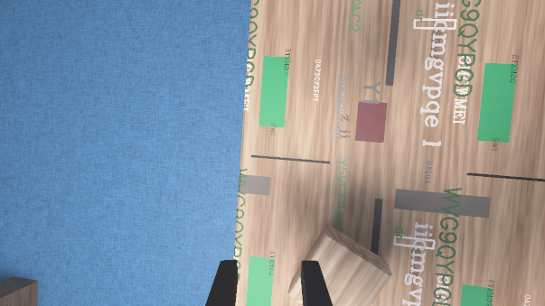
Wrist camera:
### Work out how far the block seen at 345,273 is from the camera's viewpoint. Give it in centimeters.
22.2

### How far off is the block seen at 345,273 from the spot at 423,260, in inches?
2.4

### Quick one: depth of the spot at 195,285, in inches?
43.1

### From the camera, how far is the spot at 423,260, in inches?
9.5

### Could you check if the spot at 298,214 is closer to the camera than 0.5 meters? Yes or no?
Yes

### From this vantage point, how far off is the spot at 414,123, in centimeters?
23.9

